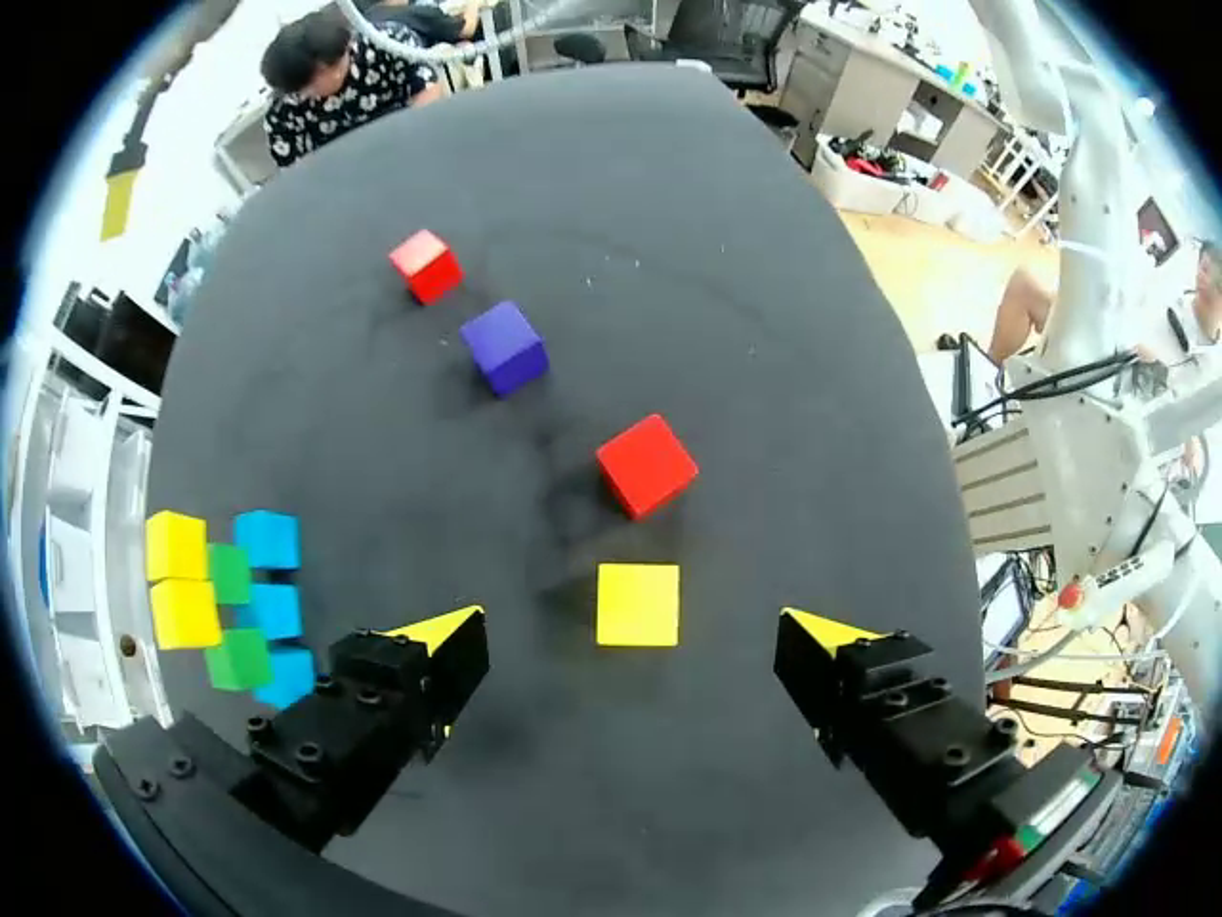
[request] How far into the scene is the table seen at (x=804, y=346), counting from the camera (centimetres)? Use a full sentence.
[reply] Relative to the camera, the table seen at (x=804, y=346) sits at a depth of 20.6 centimetres.
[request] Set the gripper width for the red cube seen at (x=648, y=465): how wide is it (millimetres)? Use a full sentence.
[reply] To grasp the red cube seen at (x=648, y=465), the gripper must open about 33 millimetres.
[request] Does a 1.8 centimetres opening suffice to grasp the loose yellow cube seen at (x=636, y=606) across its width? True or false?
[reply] False
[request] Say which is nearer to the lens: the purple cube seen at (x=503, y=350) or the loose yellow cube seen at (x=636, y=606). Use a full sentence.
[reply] The nearer to the camera, of the purple cube seen at (x=503, y=350) and the loose yellow cube seen at (x=636, y=606), is the loose yellow cube.
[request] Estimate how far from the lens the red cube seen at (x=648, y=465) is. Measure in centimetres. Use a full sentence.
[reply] The red cube seen at (x=648, y=465) appears at a camera distance of 15.4 centimetres.
